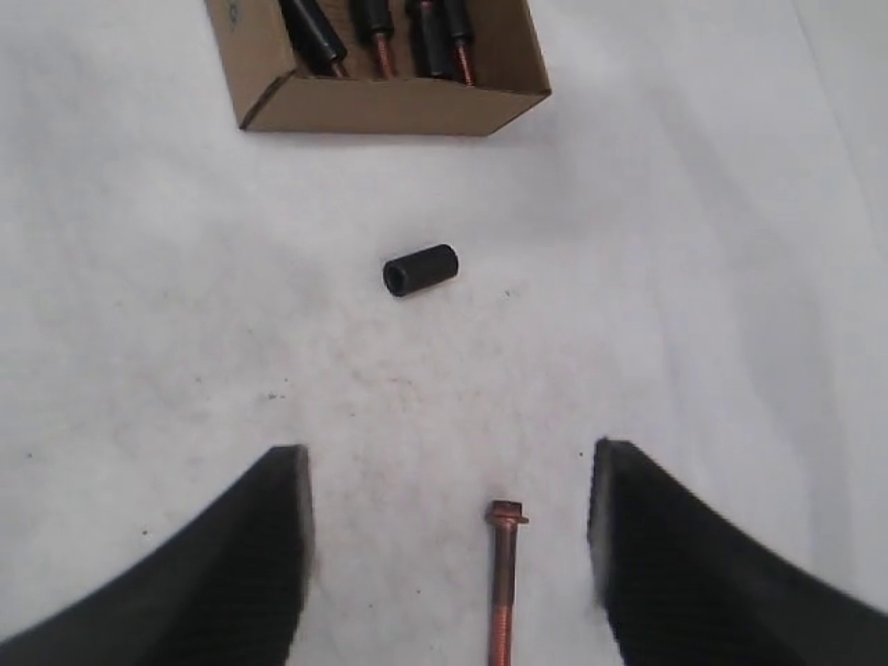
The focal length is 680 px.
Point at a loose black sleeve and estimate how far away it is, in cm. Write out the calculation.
Location: (419, 271)
Edge pixels: (384, 283), (456, 258)
Apparent span = √((456 - 384)² + (283 - 258)²) = 76 px
Actual span ≈ 3.7 cm
Depth = focal length · actual span / apparent span = 680 · 3.7 / 76 = 33.1 cm
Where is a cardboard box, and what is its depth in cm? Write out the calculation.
Location: (390, 104)
Edge pixels: (224, 68), (545, 68)
Apparent span = 545 - 224 = 321 px
Actual span ≈ 15.2 cm
Depth = focal length · actual span / apparent span = 680 · 15.2 / 321 = 32.2 cm
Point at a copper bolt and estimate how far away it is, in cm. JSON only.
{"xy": [502, 584], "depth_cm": 30.6}
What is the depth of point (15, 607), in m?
0.206
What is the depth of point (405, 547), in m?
0.287
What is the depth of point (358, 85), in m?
0.273
